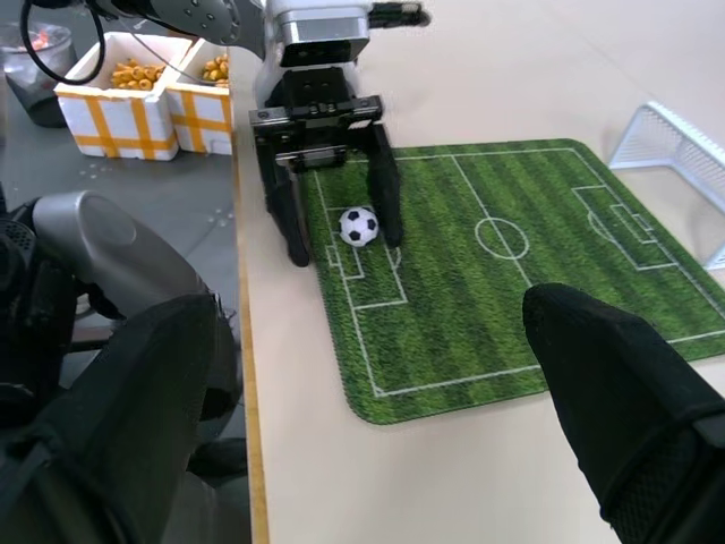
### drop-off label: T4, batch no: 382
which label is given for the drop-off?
the drop-off label is T4.

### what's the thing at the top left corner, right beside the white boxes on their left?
a bin with a clear liner

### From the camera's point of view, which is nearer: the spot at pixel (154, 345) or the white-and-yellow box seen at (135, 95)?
the spot at pixel (154, 345)

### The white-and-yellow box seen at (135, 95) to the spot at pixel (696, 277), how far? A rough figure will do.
around 62 inches

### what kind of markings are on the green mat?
white soccer field lines

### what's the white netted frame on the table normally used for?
it's a goal that you shoot a ball into to score.

